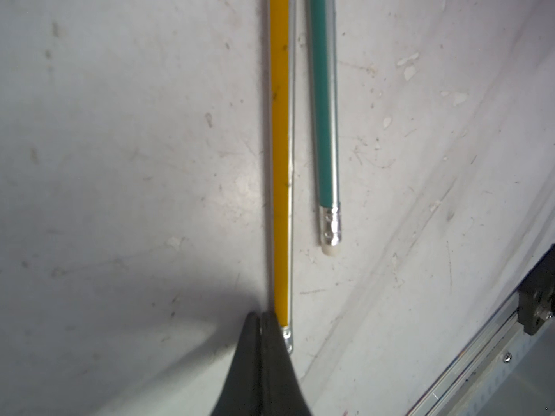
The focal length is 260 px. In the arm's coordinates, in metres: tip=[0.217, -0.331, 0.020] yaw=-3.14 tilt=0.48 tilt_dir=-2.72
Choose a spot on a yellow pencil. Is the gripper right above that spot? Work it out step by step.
Yellow pencil: pixel (279, 151)
Going straight down, the gripper lands at: (265, 327)
Error right in the picture ≈ 0.004 m
Error up in the picture ≈ 0.060 m
Picture right, in the arm's axes = (cos(yaw), sin(yaw)) = (cos(-3.14), sin(-3.14)) = (-1.000, -0.002)
Picture up, in the arm's axes = (-sin(yaw), cos(yaw)) = (0.002, -1.000)
Move = error right × picture right + error up × picture up = 0.004 × (-1.000, -0.002) + 0.060 × (0.002, -1.000) = (-0.004, -0.060) m
New position = tip + move = (0.217, -0.331) + (-0.004, -0.060) = (0.213, -0.391) m
Distance to move = √((-0.004)² + (-0.060)²) = 0.060 m
Lined up (within 0.02 m)? 0.060 ≥ 0.02, so no
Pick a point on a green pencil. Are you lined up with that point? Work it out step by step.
Green pencil: pixel (325, 110)
Going straight down, the gripper lands at: (265, 327)
Error right in the picture ≈ 0.019 m
Error up in the picture ≈ 0.071 m
Picture right, in the arm's axes = (cos(yaw), sin(yaw)) = (cos(-3.14), sin(-3.14)) = (-1.000, -0.002)
Picture up, in the arm's axes = (-sin(yaw), cos(yaw)) = (0.002, -1.000)
Move = error right × picture right + error up × picture up = 0.019 × (-1.000, -0.002) + 0.071 × (0.002, -1.000) = (-0.019, -0.071) m
New position = tip + move = (0.217, -0.331) + (-0.019, -0.071) = (0.198, -0.402) m
Distance to move = √((-0.019)² + (-0.071)²) = 0.073 m
Lined up (within 0.02 m)? 0.073 ≥ 0.02, so no
